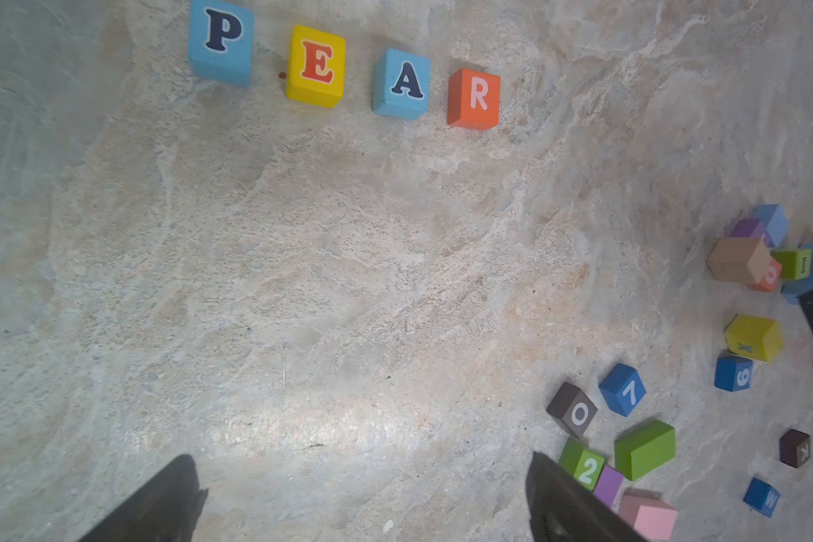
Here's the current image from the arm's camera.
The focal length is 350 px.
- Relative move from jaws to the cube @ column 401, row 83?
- 2.1 cm right, 8.7 cm up and 15.9 cm forward.
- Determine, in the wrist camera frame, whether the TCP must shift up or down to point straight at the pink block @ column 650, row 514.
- Down.
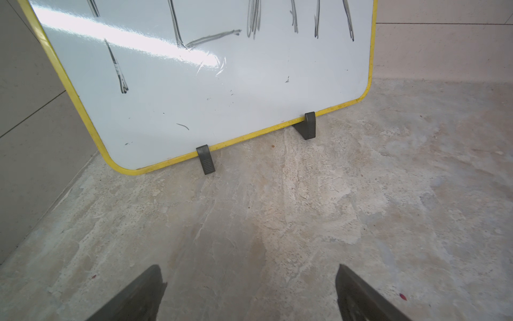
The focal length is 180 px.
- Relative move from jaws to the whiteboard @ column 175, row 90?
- 7.2 cm left, 7.2 cm up and 12.6 cm forward.
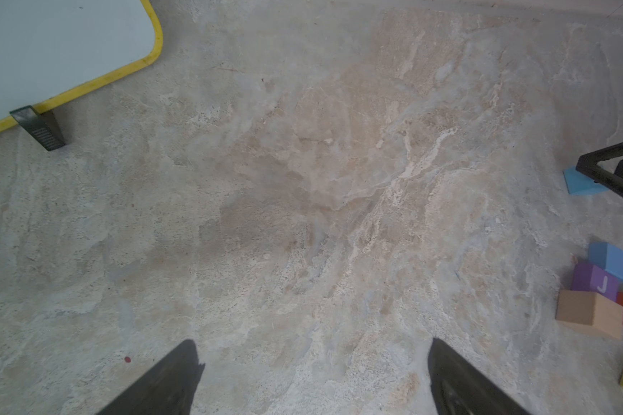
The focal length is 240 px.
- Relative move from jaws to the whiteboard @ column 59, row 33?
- 17.9 cm left, 11.6 cm up and 14.2 cm forward.
